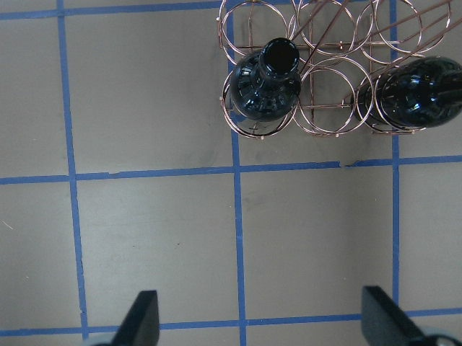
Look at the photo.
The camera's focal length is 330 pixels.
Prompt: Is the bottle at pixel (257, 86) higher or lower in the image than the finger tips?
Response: higher

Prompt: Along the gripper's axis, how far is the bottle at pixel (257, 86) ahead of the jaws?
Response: 155 mm

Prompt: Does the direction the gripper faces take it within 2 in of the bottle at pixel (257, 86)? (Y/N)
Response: N

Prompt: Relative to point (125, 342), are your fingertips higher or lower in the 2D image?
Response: higher

